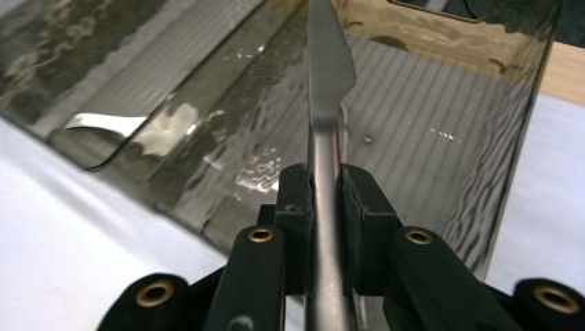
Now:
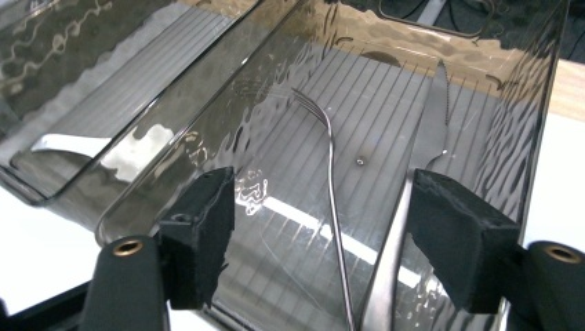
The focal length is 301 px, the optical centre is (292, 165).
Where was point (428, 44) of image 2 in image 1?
[435, 29]
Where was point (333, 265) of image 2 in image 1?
hidden
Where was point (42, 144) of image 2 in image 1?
[75, 121]
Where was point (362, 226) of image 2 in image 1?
hidden
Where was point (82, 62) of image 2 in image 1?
[107, 45]
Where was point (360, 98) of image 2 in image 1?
[369, 81]
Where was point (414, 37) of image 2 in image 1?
[422, 22]
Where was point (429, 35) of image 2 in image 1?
[436, 20]
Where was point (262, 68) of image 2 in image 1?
[278, 52]
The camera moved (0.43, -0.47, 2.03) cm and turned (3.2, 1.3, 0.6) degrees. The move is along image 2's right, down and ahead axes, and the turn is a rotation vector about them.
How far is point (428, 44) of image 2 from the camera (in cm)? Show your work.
Same point in image 1: (435, 29)
Lens distortion: small
Corrected for the turn = (435, 29) rotated by (-3.2, -1.3, -0.6) degrees = (422, 49)
Shift in x = 422 - 428 = -6 px, too small to triangulate
Estimated depth ≈ 25.7 cm
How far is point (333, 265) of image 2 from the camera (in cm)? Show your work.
Same point in image 1: hidden, so can't triangulate
Estimated depth ≈ 18.5 cm
